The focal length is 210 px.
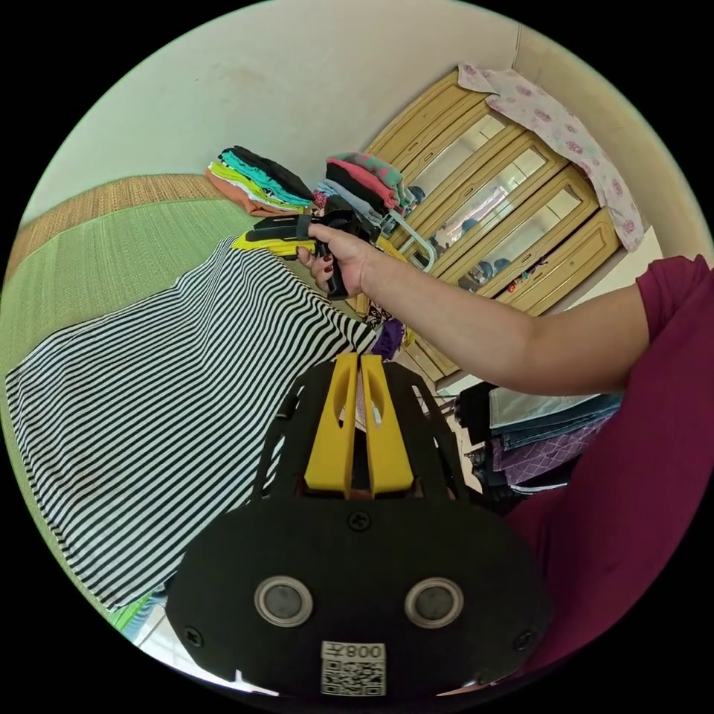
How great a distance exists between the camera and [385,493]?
0.201 ft

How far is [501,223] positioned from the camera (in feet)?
3.78

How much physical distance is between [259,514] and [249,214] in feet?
3.10

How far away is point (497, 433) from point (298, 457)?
97.4cm

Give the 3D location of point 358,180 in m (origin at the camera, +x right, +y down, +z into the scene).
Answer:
(0.005, -1.121, 0.995)

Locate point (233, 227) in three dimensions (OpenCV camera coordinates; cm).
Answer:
(-42.3, -45.9, 54.3)

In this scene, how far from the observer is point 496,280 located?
1368mm

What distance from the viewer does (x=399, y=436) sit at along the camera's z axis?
7.6cm

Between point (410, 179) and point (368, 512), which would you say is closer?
point (368, 512)

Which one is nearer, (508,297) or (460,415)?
(460,415)

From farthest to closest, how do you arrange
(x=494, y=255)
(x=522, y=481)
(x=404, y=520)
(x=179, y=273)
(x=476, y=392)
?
(x=494, y=255)
(x=476, y=392)
(x=522, y=481)
(x=179, y=273)
(x=404, y=520)

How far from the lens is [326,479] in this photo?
2.46 inches

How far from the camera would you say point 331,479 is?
0.06 m

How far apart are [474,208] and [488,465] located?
172.9 centimetres

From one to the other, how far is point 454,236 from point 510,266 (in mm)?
502

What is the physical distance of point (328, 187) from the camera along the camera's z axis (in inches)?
40.86

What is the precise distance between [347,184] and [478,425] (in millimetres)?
1573

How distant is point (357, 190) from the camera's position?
3.364ft

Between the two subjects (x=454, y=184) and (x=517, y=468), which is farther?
(x=454, y=184)

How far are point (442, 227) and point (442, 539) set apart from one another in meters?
1.89

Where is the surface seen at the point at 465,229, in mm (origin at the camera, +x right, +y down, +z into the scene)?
(846, -1054, 1328)

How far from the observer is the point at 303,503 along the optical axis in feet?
0.17

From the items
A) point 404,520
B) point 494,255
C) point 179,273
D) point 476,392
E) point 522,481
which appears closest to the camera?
point 404,520
